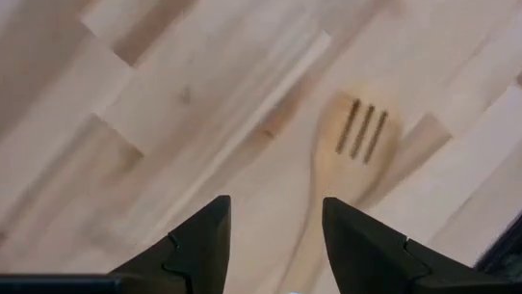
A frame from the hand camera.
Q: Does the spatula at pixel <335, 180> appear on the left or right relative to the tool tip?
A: right
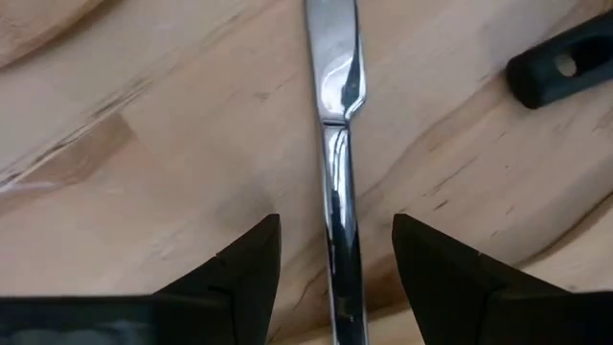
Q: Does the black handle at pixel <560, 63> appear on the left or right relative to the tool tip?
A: right
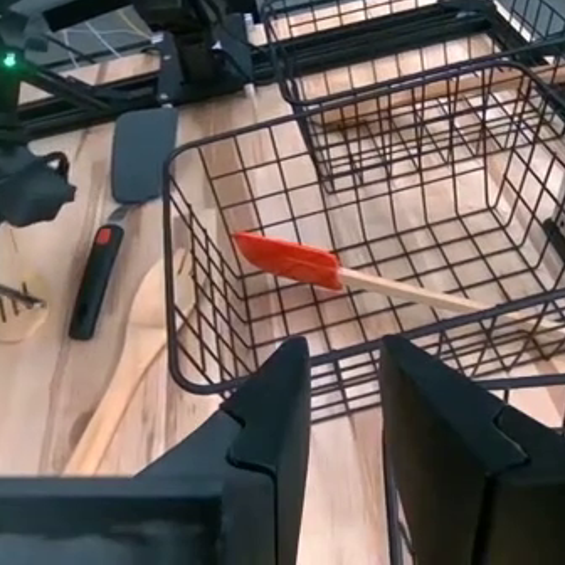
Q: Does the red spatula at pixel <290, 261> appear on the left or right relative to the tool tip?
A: left
